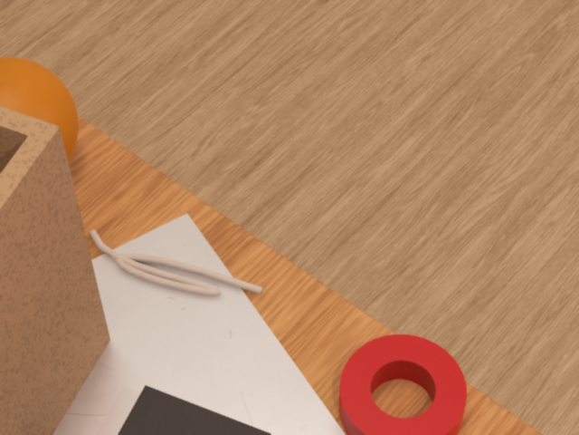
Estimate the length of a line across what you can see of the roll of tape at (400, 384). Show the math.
Actual span ~ 6.2 cm
Endpoints: (339, 384), (466, 384)
Apparent span = 466 - 339 = 127 px
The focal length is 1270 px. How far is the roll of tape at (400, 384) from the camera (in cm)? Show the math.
Distance from the camera = focal length * actual span / apparent span = 1270 * 6.2 / 127 = 62.0 cm
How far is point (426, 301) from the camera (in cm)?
170.9
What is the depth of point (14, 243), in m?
0.522
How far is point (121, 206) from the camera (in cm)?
71.6
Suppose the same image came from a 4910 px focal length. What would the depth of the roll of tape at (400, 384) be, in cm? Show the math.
Distance from the camera = focal length * actual span / apparent span = 4910 * 6.2 / 127 = 239.7 cm
